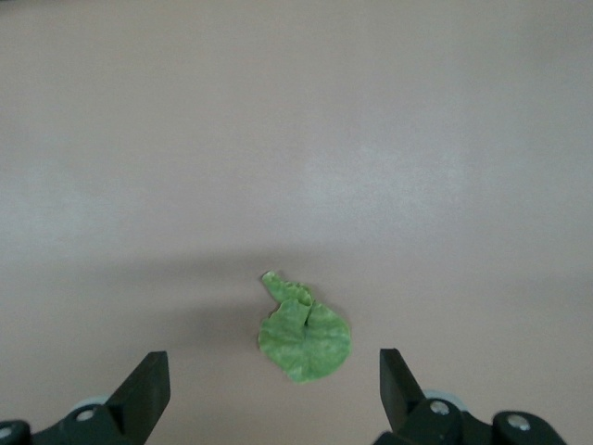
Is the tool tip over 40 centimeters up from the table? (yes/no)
No.
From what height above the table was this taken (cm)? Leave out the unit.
45
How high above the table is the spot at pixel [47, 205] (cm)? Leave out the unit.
0
